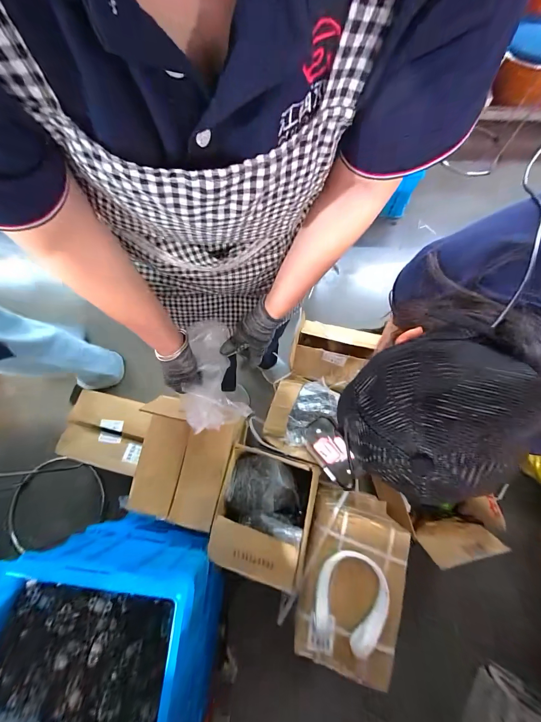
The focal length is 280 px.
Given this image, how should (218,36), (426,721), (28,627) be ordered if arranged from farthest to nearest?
(426,721) > (28,627) > (218,36)

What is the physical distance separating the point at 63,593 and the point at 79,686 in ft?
0.488

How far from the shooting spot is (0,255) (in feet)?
4.458

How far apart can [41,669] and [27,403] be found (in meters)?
1.101

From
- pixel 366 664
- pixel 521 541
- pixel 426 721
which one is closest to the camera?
pixel 366 664

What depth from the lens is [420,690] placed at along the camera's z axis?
868 millimetres

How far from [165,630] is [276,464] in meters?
0.385

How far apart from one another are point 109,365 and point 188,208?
41.48 inches

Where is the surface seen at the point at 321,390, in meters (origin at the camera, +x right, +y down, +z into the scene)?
(0.179, 0.105, 0.987)

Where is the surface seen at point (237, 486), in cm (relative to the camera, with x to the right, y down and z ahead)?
(-9.2, 34.9, 78.6)

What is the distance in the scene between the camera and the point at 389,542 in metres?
0.718

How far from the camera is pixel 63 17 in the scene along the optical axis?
128mm

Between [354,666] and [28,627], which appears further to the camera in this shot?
[354,666]

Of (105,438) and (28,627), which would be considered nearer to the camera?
(28,627)

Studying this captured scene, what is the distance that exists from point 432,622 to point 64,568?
1.150 metres

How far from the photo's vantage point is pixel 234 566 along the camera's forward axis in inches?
26.32

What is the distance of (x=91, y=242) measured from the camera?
308mm

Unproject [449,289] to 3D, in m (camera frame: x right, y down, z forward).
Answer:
(0.229, -0.092, 0.362)

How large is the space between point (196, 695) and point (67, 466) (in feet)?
2.944

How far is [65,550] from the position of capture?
0.646 m

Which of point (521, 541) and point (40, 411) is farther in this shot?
point (40, 411)

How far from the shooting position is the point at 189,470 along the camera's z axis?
0.799 meters

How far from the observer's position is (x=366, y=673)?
2.115ft
